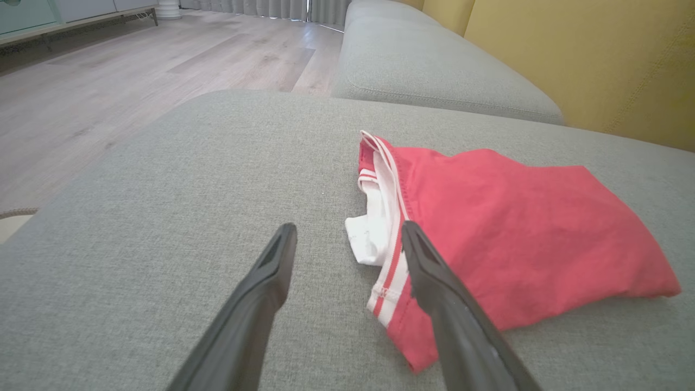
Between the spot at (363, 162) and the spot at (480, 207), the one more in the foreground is the spot at (480, 207).
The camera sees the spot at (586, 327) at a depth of 163 mm.
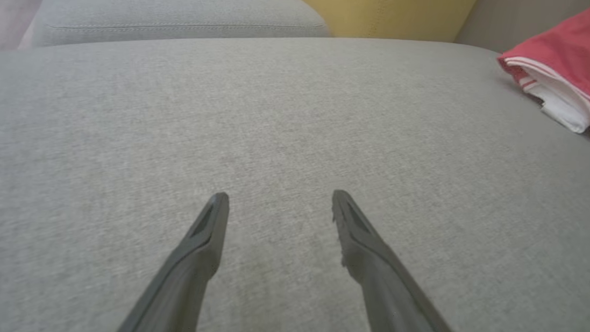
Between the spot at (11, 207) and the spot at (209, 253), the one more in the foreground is the spot at (209, 253).
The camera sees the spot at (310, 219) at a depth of 131 mm.
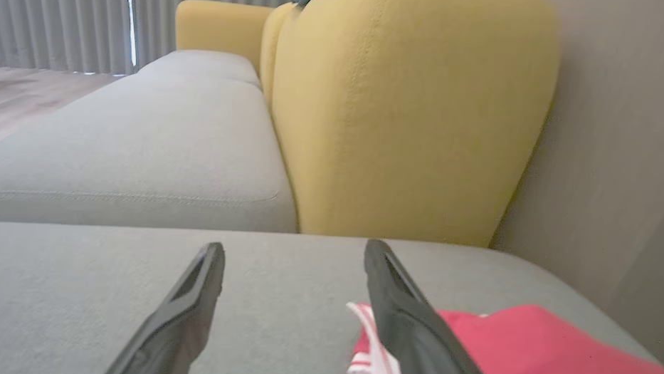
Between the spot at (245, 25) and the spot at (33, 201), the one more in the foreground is the spot at (33, 201).
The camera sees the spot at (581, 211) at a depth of 473 mm.
